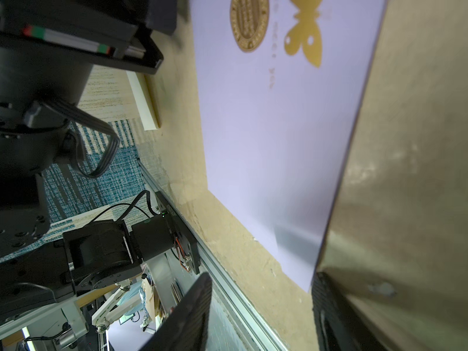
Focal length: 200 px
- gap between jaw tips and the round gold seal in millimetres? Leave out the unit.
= 113
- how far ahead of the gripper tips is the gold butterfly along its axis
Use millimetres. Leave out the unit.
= 14
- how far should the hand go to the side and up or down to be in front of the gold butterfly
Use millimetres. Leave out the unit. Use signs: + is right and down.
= [+13, -97]
